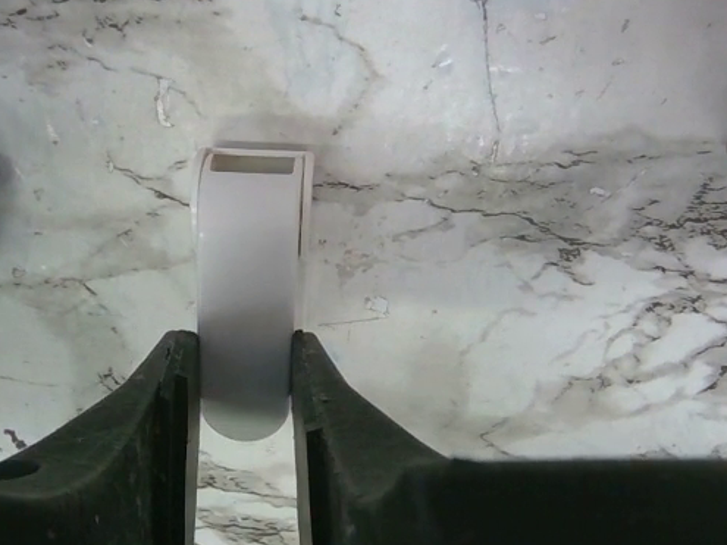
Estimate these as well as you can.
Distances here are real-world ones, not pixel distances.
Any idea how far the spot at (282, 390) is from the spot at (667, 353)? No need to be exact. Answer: ~0.12 m.
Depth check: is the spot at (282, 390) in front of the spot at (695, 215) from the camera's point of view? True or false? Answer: True.
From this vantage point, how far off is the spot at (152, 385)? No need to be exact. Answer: ~0.10 m.
